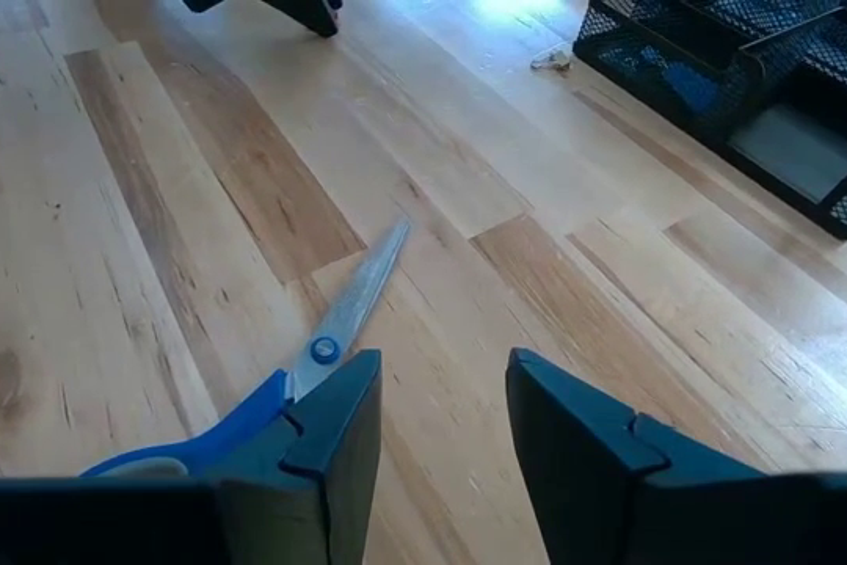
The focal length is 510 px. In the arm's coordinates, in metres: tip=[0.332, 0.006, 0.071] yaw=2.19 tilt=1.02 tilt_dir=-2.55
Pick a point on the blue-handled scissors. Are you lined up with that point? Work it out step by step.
Blue-handled scissors: pixel (182, 457)
Going straight down, the gripper lands at: (426, 488)
Offset right in the image ≈ -0.081 m
Offset up in the image ≈ 0.006 m
Image right, in the arm's axes = (cos(yaw), sin(yaw)) = (cos(2.19), sin(2.19)) = (-0.580, 0.814)
Image up, in the arm's axes = (-sin(yaw), cos(yaw)) = (-0.814, -0.580)
Move = offset right · image right + offset up · image up = -0.081 · (-0.580, 0.814) + 0.006 · (-0.814, -0.580) = (0.042, -0.069) m
Target = tip + move = (0.332, 0.006) + (0.042, -0.069) = (0.374, -0.063) m
Length of the move = √(0.042² + (-0.069)²) = 0.081 m
Lined up (within 0.02 m)? 0.081 ≥ 0.02, so no
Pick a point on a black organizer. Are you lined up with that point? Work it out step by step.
Black organizer: pixel (803, 68)
Going straight down, the gripper lands at: (426, 488)
Offset right in the image ≈ 0.251 m
Offset up in the image ≈ 0.259 m
Image right, in the arm's axes = (cos(yaw), sin(yaw)) = (cos(2.19), sin(2.19)) = (-0.580, 0.814)
Image up, in the arm's axes = (-sin(yaw), cos(yaw)) = (-0.814, -0.580)
Move = offset right · image right + offset up · image up = 0.251 · (-0.580, 0.814) + 0.259 · (-0.814, -0.580) = (-0.356, 0.054) m
Target = tip + move = (0.332, 0.006) + (-0.356, 0.054) = (-0.024, 0.060) m
Length of the move = √((-0.356)² + 0.054²) = 0.360 m
Lined up (within 0.02 m)? 0.360 ≥ 0.02, so no
